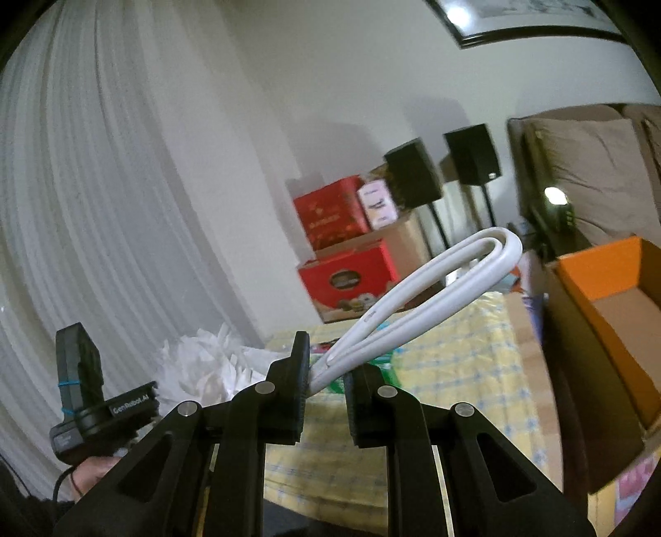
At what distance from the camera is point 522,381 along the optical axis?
21.8 centimetres

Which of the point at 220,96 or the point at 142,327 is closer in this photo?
the point at 142,327

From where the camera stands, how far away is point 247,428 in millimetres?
60

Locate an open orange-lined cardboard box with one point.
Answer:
[611,313]

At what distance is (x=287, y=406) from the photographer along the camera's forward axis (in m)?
0.075

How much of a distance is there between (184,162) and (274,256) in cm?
39.7

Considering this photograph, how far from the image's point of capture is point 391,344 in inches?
3.20

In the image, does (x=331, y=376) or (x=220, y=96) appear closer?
(x=331, y=376)

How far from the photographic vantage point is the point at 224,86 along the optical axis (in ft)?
2.363

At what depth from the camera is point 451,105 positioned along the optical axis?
81.8 cm

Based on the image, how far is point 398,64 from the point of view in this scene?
81.9 cm

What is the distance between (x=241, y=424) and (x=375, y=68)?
4.285 feet

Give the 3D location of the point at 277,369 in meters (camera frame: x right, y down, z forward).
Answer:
(-0.018, 0.037, 0.094)

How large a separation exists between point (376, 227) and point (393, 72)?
0.751m

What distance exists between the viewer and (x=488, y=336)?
313 mm

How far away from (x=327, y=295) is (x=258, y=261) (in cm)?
30.5

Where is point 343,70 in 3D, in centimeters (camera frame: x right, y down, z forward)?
(9.4, -97.6, 93.1)
